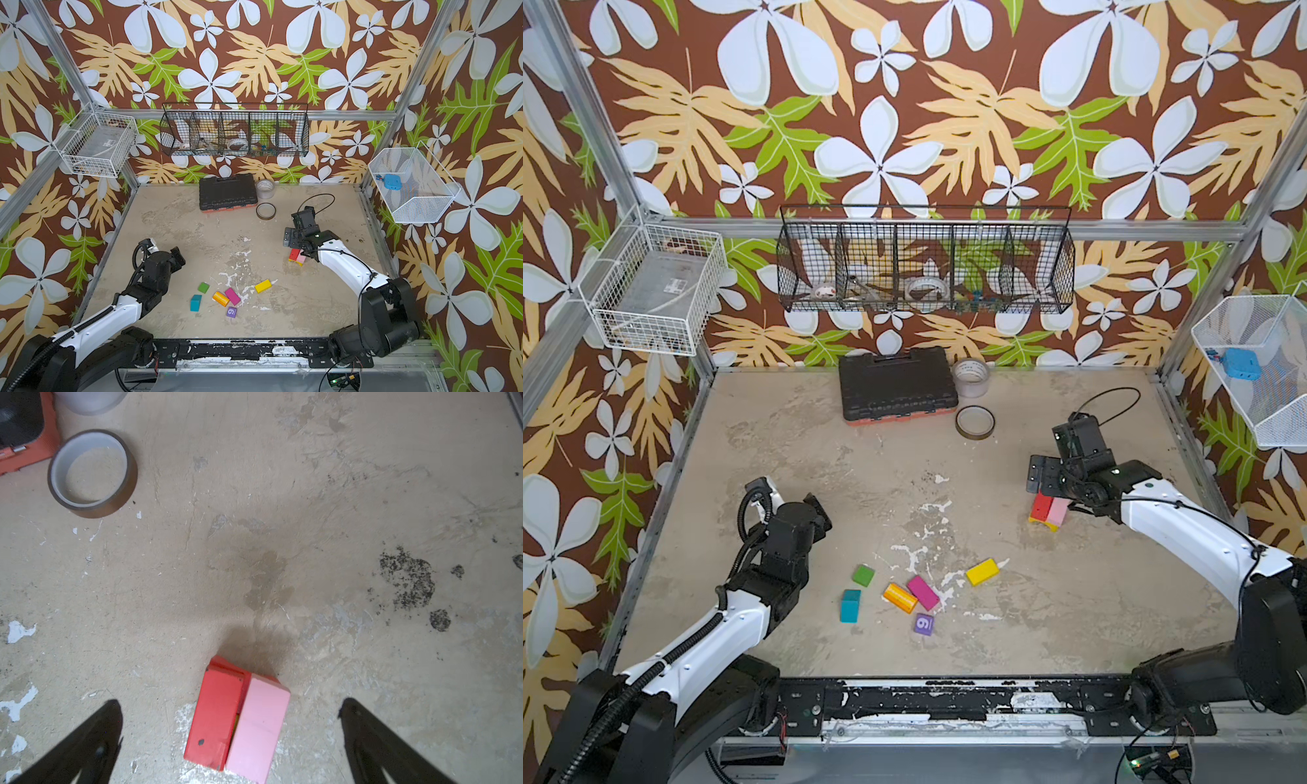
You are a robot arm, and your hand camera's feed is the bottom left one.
three-part gripper move to the red wood block at (214, 717) - 9 mm left; 62 mm down; 40 mm forward.
the pale pink wood block at (258, 727) L/R of the gripper - Right.
measured depth of the pale pink wood block at (258, 727) - 155 mm.
